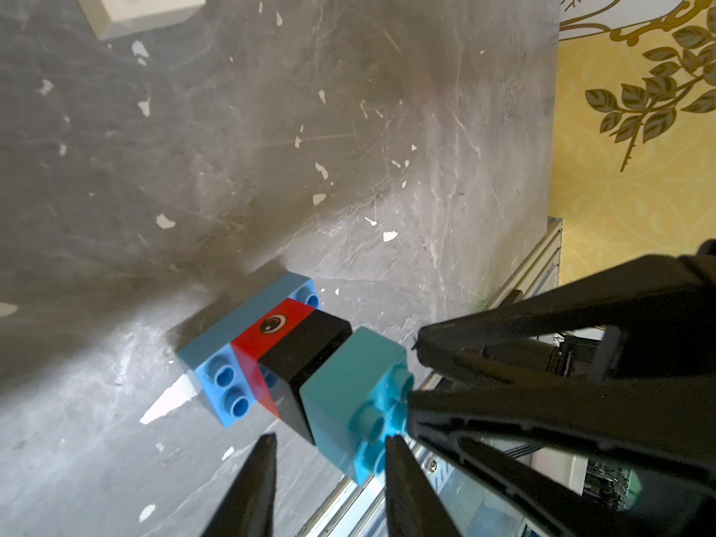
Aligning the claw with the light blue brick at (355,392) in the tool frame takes 1 cm right and 1 cm up.
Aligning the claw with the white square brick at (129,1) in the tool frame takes 6 cm left and 11 cm up.
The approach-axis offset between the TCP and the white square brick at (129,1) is 5 cm.
